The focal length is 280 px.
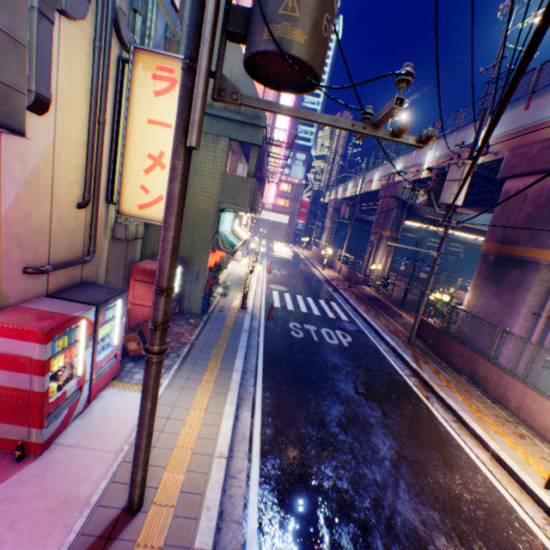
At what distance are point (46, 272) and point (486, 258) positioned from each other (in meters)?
15.4

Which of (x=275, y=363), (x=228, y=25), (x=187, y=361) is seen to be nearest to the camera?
(x=228, y=25)

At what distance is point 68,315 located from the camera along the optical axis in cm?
430

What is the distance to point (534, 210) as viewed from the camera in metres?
10.5

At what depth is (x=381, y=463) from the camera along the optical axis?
5.70 metres

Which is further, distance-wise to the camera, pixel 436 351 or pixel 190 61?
pixel 436 351

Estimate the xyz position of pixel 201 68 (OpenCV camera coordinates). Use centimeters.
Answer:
(-68, -192, 255)

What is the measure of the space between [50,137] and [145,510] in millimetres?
5693

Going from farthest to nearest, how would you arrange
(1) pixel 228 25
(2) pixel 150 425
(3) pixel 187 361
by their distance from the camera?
(3) pixel 187 361 → (2) pixel 150 425 → (1) pixel 228 25

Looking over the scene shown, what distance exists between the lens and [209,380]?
6855 millimetres

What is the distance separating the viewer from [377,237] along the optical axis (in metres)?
24.0

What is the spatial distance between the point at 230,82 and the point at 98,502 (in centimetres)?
548

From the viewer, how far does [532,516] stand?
5.21 metres

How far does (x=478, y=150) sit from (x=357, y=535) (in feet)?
17.7

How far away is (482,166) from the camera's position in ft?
52.1

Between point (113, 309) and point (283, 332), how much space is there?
682 cm

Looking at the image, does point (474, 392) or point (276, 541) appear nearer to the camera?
point (276, 541)

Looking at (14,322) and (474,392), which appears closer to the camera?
(14,322)

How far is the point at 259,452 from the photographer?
5.34 metres

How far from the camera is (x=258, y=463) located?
5.09 metres

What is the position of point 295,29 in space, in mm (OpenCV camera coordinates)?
(173, -2100, 2354)

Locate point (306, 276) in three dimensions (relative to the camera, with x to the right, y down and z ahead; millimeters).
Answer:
(2834, 116, 24844)

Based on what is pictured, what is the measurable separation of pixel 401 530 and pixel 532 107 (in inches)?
665
